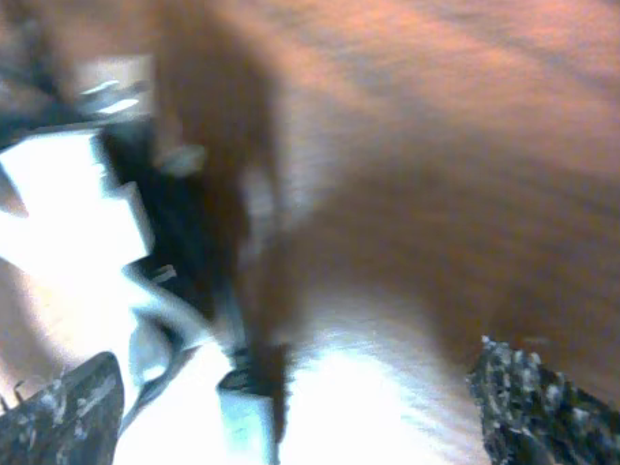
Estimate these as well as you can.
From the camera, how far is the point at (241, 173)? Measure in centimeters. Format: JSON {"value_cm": 10.5}
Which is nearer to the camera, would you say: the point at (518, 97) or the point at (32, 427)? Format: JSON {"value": "point at (32, 427)"}
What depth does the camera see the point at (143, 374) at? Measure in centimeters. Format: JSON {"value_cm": 11.2}
